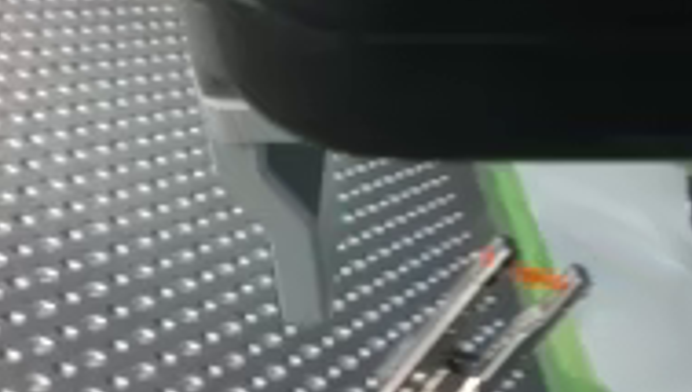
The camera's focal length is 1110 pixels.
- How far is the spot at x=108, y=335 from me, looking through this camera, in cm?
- Around 44.4 cm.
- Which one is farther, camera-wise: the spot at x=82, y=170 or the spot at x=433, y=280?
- The farther one is the spot at x=433, y=280.
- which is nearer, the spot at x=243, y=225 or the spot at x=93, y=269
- The spot at x=93, y=269 is nearer.
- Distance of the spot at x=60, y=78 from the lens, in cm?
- Maybe 57.5 cm.
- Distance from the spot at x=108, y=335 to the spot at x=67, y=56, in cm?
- Looks like 20.3 cm.
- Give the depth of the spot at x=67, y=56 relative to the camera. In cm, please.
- Its depth is about 59.5 cm.
